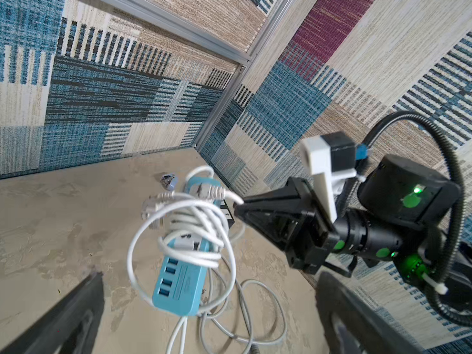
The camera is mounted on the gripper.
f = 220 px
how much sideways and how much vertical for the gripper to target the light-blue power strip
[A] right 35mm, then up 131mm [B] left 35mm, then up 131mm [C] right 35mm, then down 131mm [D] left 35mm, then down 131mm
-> D
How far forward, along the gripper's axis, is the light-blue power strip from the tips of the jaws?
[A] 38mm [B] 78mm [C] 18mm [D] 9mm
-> B
